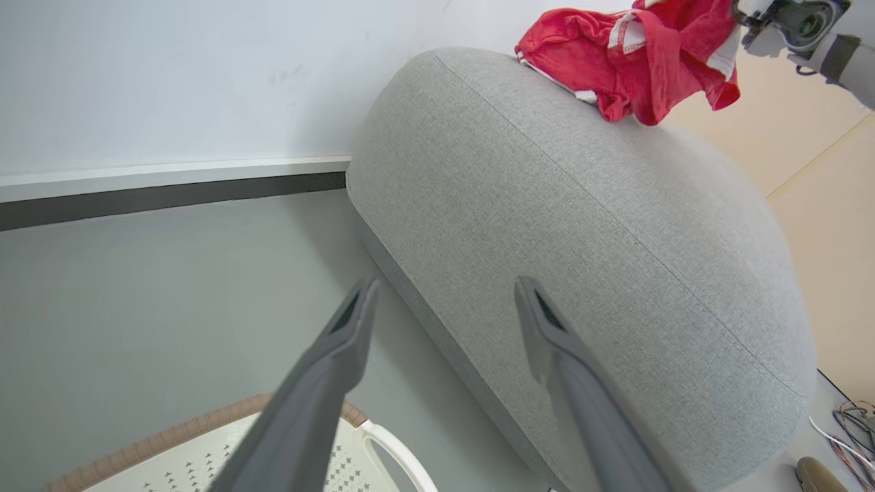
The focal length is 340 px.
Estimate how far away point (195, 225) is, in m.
0.444
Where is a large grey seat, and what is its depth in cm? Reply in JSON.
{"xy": [506, 186], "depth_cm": 31.2}
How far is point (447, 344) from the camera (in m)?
0.424
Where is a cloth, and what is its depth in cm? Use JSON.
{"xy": [639, 55], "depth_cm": 34.3}
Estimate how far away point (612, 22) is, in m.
0.357
